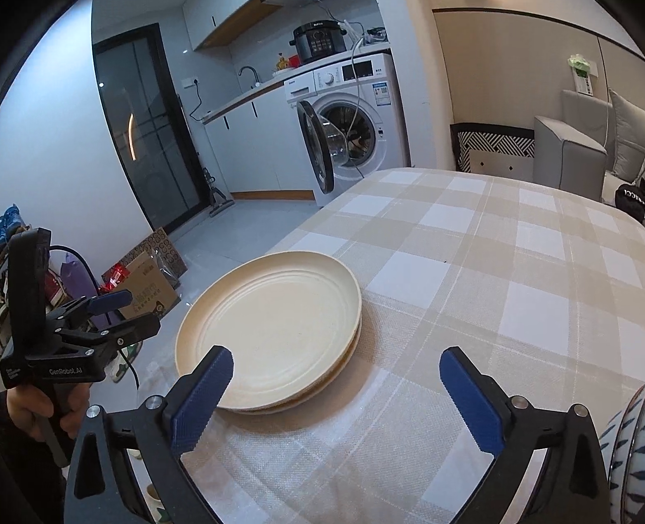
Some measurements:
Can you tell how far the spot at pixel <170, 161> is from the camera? About 179.5 centimeters
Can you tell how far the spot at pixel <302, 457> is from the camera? About 14.5 centimeters
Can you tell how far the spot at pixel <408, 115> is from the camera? About 94.1 centimeters
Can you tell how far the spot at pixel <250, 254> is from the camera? About 136.1 centimeters
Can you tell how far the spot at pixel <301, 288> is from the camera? About 29.2 centimeters
